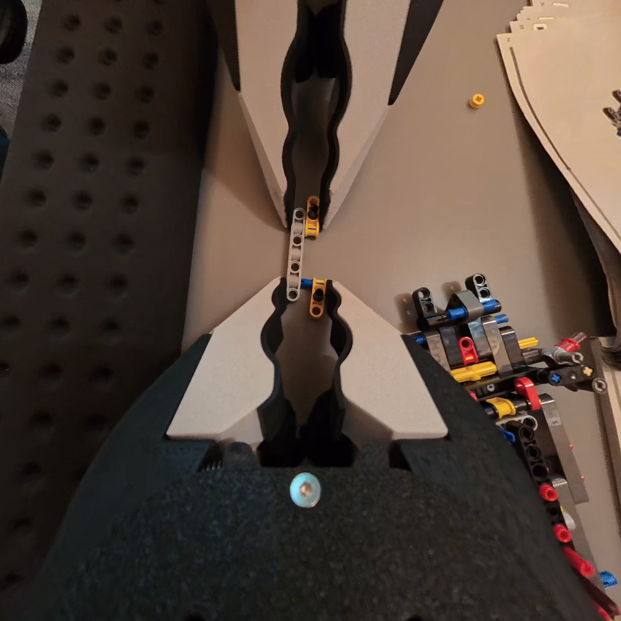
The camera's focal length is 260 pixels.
By my estimate, point <5, 383> is 120 mm from the camera.
Point <277, 97> appears at a camera distance of 115 mm.
From the viewpoint of this photo, point <336, 109> is 126 mm away.
The scene depth at point <32, 396> is 120 mm.
The range from the camera to point <413, 330> is 154 mm.
